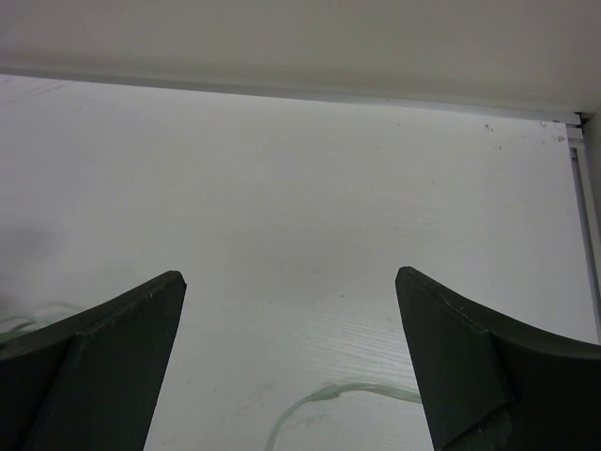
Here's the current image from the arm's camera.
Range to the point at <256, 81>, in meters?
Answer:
0.662
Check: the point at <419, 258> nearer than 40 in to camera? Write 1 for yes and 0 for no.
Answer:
1
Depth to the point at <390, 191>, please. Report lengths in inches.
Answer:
20.4
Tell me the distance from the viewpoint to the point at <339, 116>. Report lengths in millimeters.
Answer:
594
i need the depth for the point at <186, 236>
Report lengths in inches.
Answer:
20.2
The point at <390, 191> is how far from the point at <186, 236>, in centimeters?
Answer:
28.9
